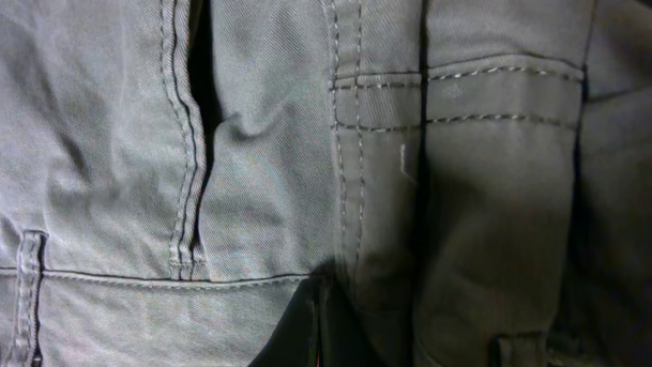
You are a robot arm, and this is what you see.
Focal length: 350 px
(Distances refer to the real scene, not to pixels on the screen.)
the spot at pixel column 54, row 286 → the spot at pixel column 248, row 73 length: 11.8 centimetres
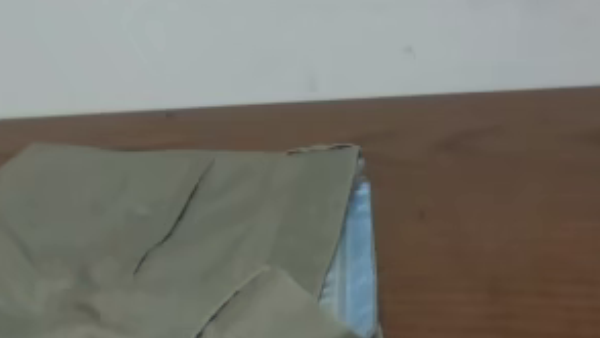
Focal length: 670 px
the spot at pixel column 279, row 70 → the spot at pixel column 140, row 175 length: 19.5 centimetres
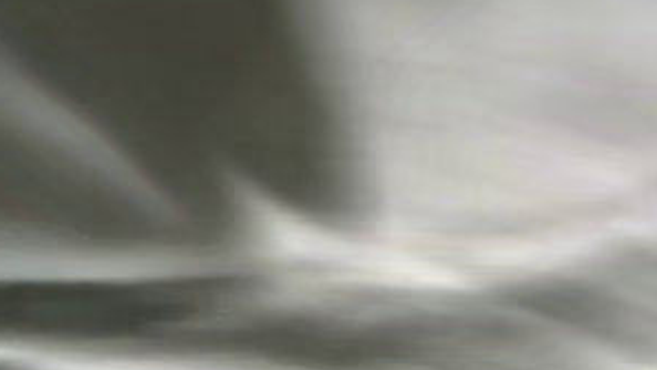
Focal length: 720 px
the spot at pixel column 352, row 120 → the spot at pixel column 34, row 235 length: 5.6 centimetres
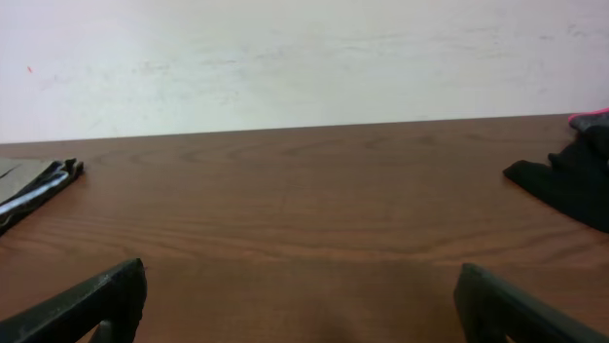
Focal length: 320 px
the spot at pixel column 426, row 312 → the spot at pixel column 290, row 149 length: 35.0 centimetres
